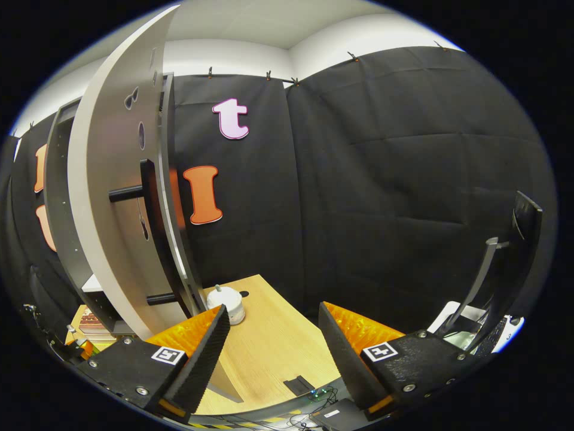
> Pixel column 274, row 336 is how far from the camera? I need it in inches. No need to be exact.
Maybe 21in.
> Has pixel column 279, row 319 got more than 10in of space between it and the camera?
yes
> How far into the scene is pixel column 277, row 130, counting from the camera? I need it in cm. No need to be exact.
Around 88cm.
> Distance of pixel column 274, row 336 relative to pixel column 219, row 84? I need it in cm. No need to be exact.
~125cm
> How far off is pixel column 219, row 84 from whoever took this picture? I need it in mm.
Around 684mm.
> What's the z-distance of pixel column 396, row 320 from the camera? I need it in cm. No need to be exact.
Around 64cm.
